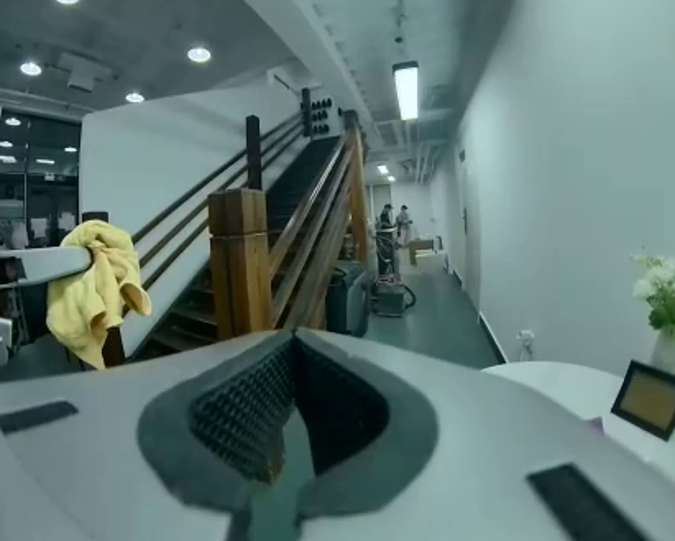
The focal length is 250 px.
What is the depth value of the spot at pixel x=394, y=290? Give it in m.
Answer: It's 2.69 m away.
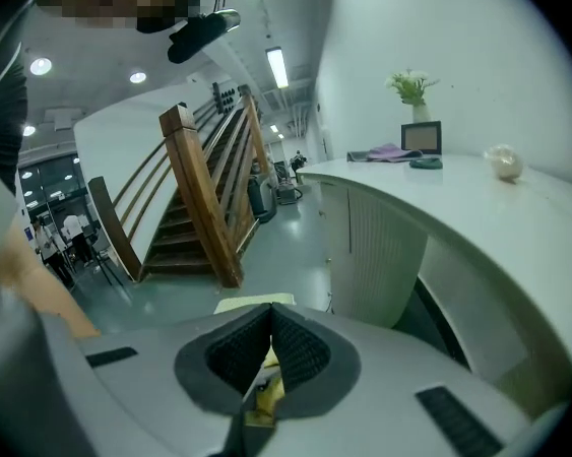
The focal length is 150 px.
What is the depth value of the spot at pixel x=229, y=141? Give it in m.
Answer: It's 1.38 m away.
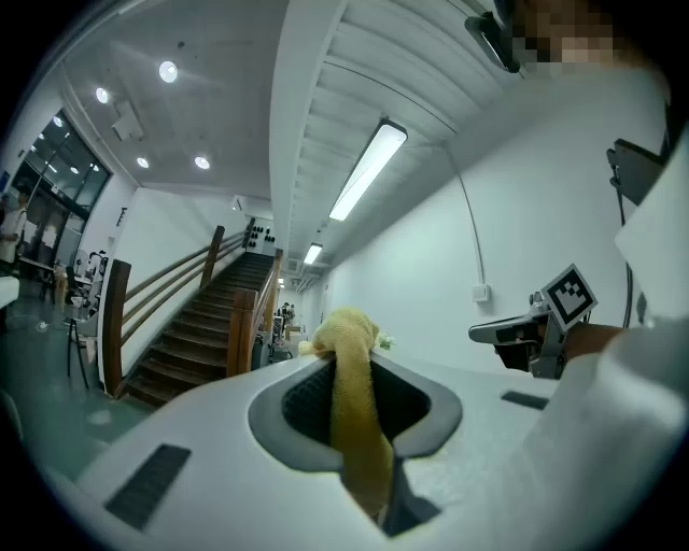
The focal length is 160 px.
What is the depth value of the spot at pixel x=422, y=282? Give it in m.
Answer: It's 1.28 m away.
